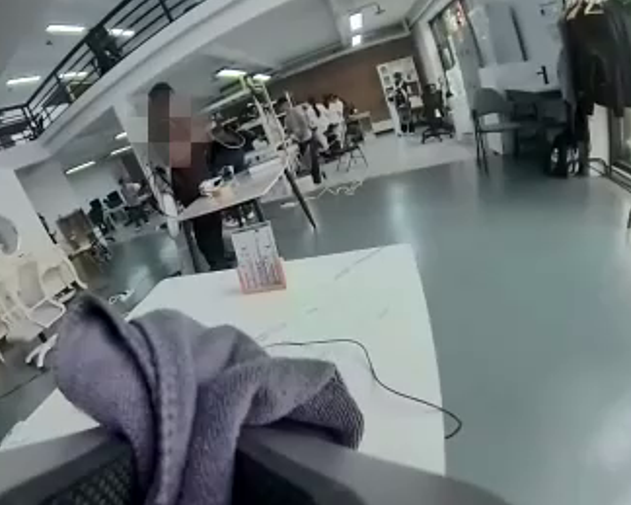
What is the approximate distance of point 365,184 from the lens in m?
3.96

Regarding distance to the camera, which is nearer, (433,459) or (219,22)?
(433,459)

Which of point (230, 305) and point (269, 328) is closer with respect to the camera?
point (269, 328)

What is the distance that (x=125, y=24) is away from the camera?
351.7 centimetres

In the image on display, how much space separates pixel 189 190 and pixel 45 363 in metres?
1.98

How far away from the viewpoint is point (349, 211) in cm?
321.2

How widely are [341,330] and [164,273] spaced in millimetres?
2938

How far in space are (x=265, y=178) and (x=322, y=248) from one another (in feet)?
2.73

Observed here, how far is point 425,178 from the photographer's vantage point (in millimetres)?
3650

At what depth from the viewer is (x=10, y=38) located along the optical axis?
3.29m

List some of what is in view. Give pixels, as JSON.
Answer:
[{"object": "dark grey cloth", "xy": [195, 392]}]

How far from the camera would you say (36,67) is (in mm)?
4640

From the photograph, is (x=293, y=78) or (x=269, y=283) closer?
(x=269, y=283)

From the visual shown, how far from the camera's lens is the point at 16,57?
12.694ft

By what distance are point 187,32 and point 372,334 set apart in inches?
172.03

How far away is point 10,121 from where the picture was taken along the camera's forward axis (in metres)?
3.53

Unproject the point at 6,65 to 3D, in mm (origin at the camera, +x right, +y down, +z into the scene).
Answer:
(-6743, -5030, 3797)

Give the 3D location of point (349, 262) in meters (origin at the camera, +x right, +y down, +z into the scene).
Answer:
(0.075, 0.021, 0.676)
